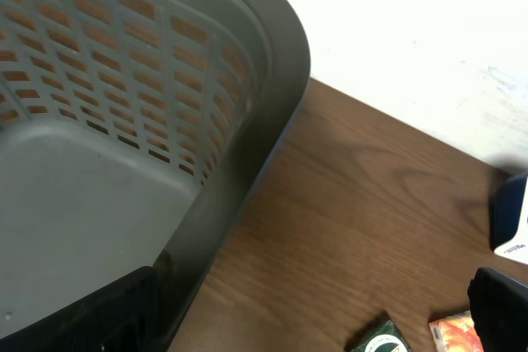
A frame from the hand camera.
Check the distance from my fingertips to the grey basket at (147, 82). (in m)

Approx. 0.233 m.

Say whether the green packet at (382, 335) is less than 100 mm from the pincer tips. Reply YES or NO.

NO.

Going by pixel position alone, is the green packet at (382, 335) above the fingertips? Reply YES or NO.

NO.

